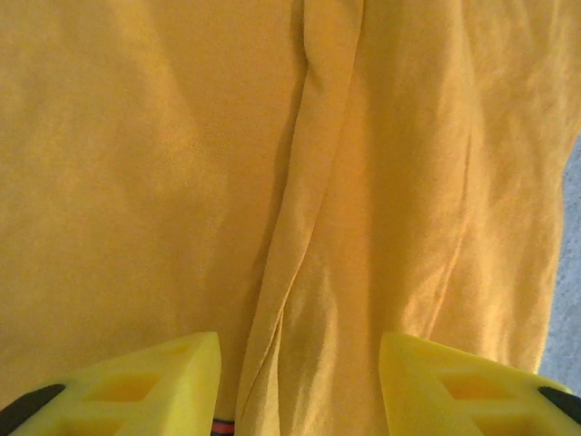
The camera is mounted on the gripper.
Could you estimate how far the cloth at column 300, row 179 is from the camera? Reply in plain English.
Its depth is about 4.4 inches.
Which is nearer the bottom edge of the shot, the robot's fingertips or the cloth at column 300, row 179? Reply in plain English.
The robot's fingertips are nearer the bottom of the shot than the cloth at column 300, row 179.
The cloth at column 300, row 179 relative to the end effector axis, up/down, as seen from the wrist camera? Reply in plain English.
Estimate: 1.3 inches up.
